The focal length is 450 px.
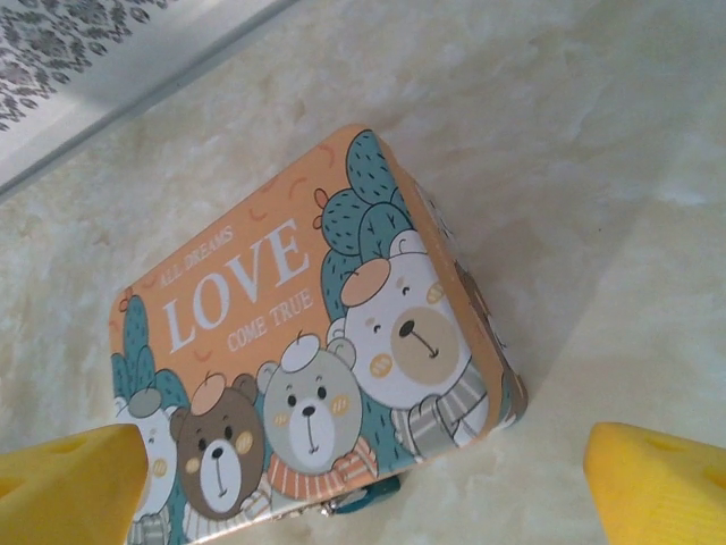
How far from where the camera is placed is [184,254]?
0.706 feet

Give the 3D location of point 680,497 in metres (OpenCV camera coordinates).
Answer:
(0.049, 0.034, 0.068)

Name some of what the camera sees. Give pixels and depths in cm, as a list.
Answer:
- padlock (306, 341): 16.8 cm

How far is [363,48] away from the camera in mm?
287

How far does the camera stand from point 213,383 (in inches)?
7.38

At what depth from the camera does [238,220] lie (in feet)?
0.659

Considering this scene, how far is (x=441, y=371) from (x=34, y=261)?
1.600ft

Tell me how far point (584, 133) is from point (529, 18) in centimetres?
7.6

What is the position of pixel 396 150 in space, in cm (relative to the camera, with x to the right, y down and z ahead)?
(1.9, -7.3, 25.6)

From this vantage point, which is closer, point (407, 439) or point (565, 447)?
point (407, 439)

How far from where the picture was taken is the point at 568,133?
20.8 cm

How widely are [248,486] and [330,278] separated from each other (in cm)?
8.3

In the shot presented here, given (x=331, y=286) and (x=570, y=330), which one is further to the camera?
(x=570, y=330)

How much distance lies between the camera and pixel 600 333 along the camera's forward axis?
18.3 centimetres

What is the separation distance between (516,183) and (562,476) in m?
0.131

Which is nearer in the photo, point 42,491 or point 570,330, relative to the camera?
point 42,491

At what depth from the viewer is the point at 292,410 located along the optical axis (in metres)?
0.164

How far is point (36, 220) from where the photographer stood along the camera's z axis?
18.75 inches
